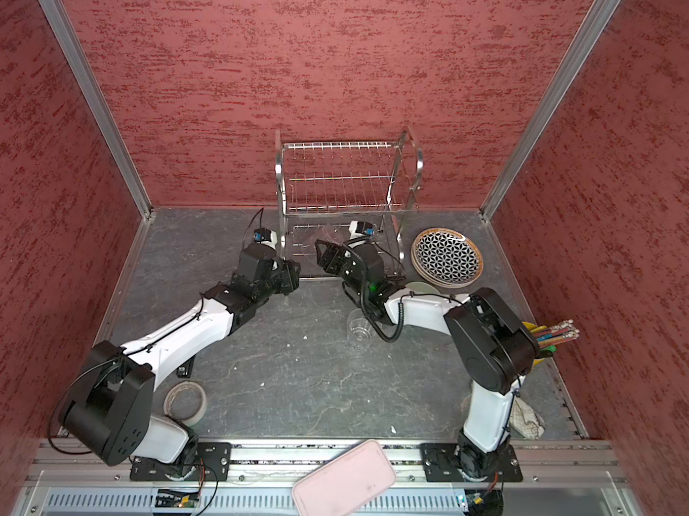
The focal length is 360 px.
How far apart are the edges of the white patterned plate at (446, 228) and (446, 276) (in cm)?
16.2
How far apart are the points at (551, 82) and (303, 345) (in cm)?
93.2
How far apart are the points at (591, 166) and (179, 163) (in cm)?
109.7
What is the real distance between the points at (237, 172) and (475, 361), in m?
0.87
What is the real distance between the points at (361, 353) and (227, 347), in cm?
34.4
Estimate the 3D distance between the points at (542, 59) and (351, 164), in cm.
54.1
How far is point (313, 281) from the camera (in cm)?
104.6
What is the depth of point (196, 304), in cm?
59.5
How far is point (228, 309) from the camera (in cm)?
60.4
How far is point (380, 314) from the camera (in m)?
0.73
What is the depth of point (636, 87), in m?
0.72
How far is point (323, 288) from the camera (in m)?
1.04
